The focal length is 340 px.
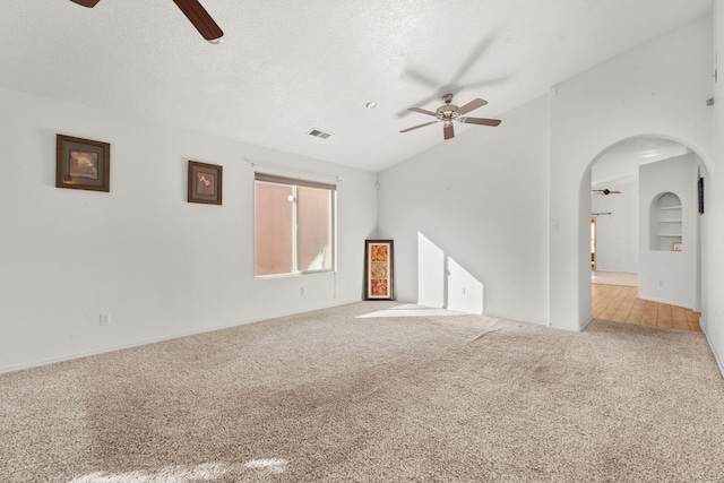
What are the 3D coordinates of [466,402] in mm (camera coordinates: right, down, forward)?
(740, 1136, 2438)

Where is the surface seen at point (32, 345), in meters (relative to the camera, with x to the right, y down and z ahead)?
(-3.02, 0.95, 3.16)

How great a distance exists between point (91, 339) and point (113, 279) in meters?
0.62

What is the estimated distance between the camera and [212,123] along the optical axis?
4.12 metres

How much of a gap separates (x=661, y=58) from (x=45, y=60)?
5910 mm

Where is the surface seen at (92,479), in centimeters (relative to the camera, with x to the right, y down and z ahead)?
(-131, 115, 167)

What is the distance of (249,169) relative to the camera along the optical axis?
189 inches

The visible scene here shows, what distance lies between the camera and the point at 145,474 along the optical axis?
1.70m

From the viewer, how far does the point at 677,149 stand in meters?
6.18

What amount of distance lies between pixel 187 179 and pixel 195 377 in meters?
2.40

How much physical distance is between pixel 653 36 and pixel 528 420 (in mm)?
4270

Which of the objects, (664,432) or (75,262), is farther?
(75,262)

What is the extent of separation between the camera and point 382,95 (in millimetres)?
4059

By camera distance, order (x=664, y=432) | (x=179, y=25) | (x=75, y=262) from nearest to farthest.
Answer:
(x=664, y=432), (x=179, y=25), (x=75, y=262)

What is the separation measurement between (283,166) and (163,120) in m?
1.70

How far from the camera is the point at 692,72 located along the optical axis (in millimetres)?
3547

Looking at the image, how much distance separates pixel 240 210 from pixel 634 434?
450 centimetres

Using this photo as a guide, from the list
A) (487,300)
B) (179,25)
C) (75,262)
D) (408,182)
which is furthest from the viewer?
(408,182)

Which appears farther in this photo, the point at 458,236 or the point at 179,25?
the point at 458,236

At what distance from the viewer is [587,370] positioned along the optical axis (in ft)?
10.00

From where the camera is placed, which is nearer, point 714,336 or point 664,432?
point 664,432

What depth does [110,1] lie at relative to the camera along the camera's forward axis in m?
2.34

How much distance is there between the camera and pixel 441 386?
2.71 meters
